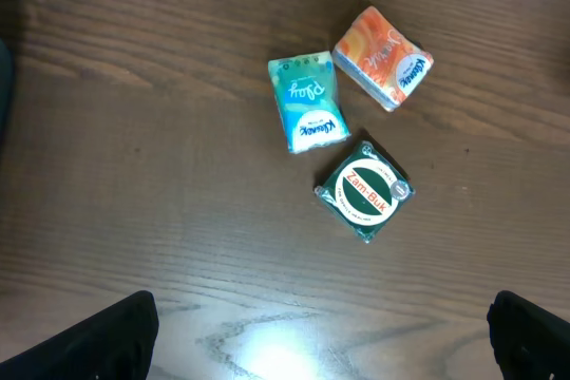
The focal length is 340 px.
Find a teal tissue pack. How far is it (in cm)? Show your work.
Pixel: (305, 102)
Opposite edges: (298, 56), (320, 146)
Size in the image = sqrt((320 - 298)^2 + (146 - 56)^2) = 93 px
Actual size ≈ 7.4 cm
Depth = focal length * actual size / size in the image = 340 * 7.4 / 93 = 27.1 cm
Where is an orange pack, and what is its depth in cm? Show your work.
Pixel: (382, 60)
Opposite edges: (347, 30), (414, 88)
Size in the image = sqrt((414 - 347)^2 + (88 - 30)^2) = 89 px
Actual size ≈ 7.4 cm
Depth = focal length * actual size / size in the image = 340 * 7.4 / 89 = 28.3 cm
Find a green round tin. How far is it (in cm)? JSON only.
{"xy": [365, 190], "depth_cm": 29.1}
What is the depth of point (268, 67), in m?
0.28
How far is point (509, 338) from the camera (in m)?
0.08
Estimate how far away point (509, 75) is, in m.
0.33
